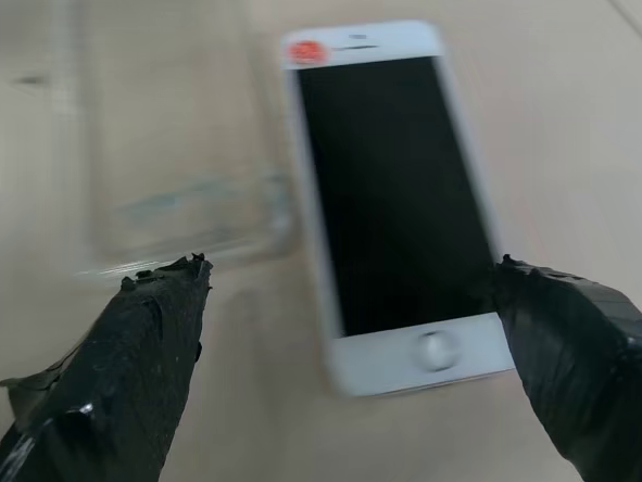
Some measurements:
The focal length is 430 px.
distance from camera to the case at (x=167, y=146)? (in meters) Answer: Approx. 0.129 m.
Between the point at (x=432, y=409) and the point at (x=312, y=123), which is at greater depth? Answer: The point at (x=312, y=123).
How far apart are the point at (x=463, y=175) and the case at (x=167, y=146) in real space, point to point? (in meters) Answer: Approx. 0.089 m.
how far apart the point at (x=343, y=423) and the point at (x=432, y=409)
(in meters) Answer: Approx. 0.022 m.
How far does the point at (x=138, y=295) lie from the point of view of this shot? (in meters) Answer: Approx. 0.072 m.
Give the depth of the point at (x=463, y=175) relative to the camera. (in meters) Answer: Approx. 0.128 m.
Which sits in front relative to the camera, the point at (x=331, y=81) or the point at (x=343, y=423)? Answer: The point at (x=343, y=423).
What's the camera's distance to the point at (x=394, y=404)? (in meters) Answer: Approx. 0.106 m.
